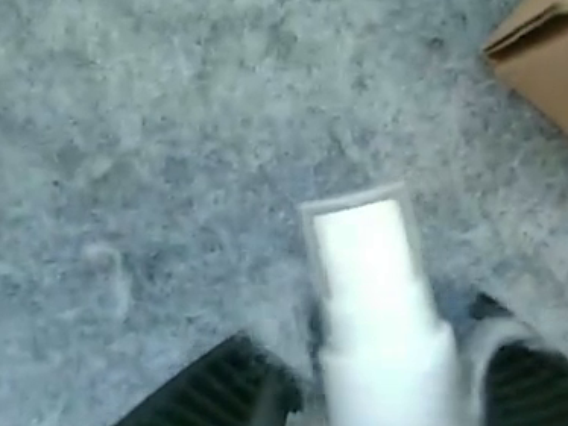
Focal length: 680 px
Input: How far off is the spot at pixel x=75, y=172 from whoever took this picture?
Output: roughly 12.1 cm
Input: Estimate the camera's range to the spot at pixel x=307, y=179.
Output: roughly 12.0 cm
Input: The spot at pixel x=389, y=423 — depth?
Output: roughly 10.5 cm
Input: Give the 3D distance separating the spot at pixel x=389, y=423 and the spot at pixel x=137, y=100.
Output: roughly 6.8 cm
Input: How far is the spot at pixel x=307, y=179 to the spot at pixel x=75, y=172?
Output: roughly 4.0 cm
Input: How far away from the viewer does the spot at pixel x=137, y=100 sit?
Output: roughly 12.0 cm
